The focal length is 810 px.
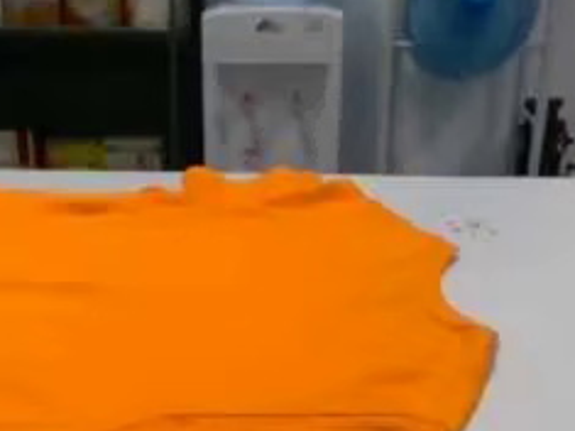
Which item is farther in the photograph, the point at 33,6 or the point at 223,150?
the point at 33,6

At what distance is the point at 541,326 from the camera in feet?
1.632

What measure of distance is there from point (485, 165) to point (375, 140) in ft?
0.951

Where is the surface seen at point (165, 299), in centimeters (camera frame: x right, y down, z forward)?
(-8.1, 5.6, 52.6)

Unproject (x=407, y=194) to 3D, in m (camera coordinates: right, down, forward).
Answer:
(0.110, -0.017, 0.766)

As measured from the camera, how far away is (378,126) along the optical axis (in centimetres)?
211.9

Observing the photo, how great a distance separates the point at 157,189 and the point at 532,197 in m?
0.342

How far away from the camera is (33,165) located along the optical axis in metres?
2.095

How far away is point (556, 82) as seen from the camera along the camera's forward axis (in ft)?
6.856

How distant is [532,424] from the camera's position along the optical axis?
392mm

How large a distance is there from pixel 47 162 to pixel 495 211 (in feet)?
5.248

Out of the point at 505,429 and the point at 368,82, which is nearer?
the point at 505,429

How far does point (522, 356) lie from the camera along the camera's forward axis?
0.461 metres

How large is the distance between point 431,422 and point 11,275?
0.325 meters

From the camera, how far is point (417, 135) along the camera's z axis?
213.3 cm

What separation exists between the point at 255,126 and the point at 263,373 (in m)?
1.391

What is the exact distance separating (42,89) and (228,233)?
1.639 metres

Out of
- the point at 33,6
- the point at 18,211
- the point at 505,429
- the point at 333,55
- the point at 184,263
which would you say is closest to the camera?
the point at 505,429

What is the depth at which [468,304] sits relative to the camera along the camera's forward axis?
1.733ft

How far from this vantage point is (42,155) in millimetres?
2100

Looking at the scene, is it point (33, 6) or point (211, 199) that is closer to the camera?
point (211, 199)

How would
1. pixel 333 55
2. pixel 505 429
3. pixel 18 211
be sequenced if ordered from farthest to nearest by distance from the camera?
1. pixel 333 55
2. pixel 18 211
3. pixel 505 429

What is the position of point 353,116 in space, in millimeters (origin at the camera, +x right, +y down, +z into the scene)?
(165, -248, 2131)
